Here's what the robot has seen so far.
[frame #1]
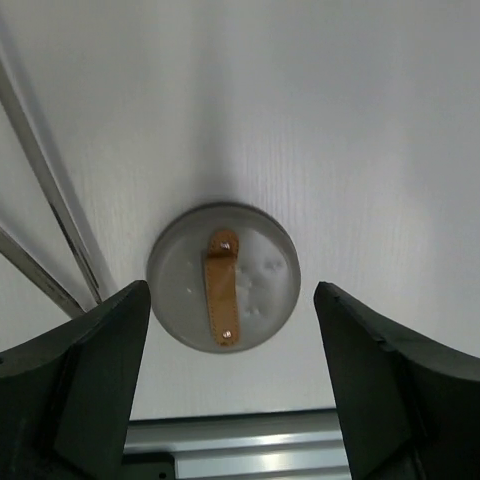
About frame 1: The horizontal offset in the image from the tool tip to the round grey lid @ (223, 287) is 0.9 cm left.
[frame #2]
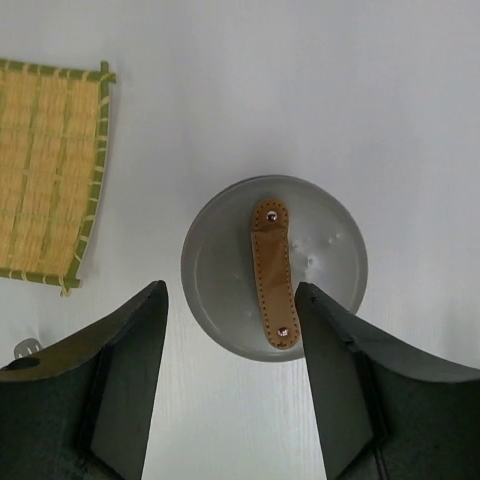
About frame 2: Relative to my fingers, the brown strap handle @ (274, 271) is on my right.
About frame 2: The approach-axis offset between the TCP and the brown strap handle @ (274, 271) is 4.3 cm.
